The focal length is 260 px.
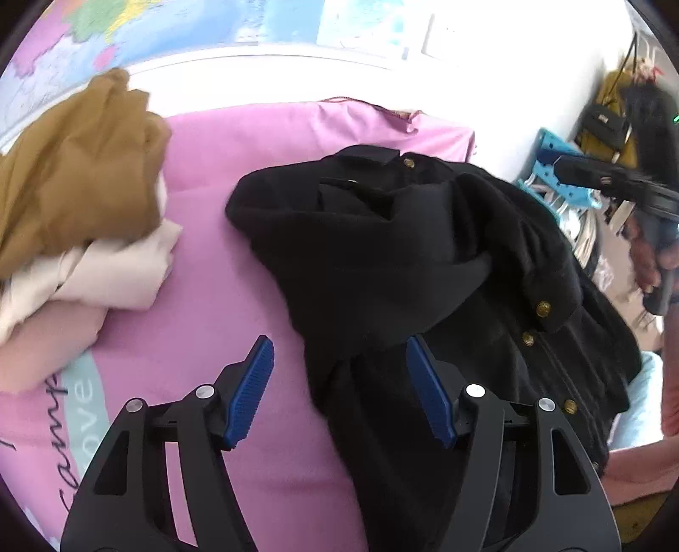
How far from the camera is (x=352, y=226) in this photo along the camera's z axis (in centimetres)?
16.1

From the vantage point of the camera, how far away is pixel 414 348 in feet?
0.33

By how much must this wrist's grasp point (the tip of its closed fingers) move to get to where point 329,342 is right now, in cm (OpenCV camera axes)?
(-0.5, 0.4, 1.6)

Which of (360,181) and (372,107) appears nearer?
(360,181)

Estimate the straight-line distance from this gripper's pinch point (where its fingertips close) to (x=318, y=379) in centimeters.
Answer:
3.0

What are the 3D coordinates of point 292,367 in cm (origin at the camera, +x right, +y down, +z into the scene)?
(-2.9, 5.9, 15.5)

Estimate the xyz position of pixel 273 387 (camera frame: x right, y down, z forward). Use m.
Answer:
(-0.039, 0.068, 0.144)

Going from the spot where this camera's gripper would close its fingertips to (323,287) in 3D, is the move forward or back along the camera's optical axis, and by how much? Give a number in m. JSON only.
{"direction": "forward", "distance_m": 0.030}

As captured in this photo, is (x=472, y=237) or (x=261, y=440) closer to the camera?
(x=261, y=440)

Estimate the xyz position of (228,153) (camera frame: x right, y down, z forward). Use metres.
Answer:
(-0.144, -0.158, 0.294)

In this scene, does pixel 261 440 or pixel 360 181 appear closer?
pixel 261 440

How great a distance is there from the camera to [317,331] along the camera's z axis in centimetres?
15.2

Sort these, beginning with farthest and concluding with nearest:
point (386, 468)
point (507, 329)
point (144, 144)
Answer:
point (507, 329), point (144, 144), point (386, 468)

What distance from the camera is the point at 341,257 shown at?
164 millimetres

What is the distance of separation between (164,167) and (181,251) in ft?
0.54

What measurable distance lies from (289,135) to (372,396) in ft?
1.07

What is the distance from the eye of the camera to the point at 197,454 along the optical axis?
0.05 metres

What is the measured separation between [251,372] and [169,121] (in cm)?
32.2

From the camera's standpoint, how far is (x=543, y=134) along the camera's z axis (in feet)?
1.84

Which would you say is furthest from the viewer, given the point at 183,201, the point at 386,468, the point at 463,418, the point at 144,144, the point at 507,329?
the point at 183,201

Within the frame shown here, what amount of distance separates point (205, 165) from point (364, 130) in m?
0.24

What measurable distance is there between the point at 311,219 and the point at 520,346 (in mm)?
198

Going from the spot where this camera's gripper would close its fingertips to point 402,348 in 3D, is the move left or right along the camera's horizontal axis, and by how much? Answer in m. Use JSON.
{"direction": "right", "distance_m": 0.039}

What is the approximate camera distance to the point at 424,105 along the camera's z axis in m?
0.38

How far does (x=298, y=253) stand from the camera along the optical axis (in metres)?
0.17

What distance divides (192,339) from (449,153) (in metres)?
0.52

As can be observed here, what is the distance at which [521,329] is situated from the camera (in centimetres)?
18.9
